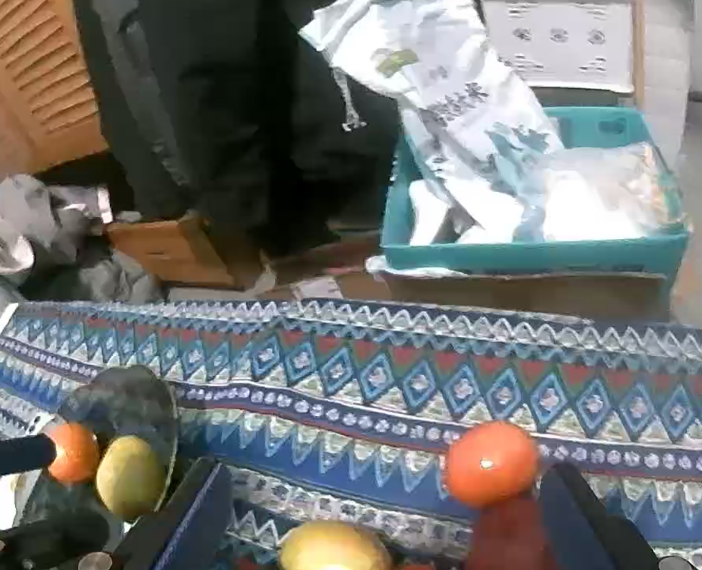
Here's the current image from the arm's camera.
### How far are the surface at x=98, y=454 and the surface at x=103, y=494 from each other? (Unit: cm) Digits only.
10.6

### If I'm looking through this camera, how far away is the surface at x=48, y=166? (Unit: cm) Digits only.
95.6

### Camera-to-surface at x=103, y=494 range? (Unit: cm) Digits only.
34.8

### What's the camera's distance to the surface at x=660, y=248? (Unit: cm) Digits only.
44.6

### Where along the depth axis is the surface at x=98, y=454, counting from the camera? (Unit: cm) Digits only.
43.9

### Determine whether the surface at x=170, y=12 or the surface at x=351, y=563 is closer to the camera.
surface at x=351, y=563

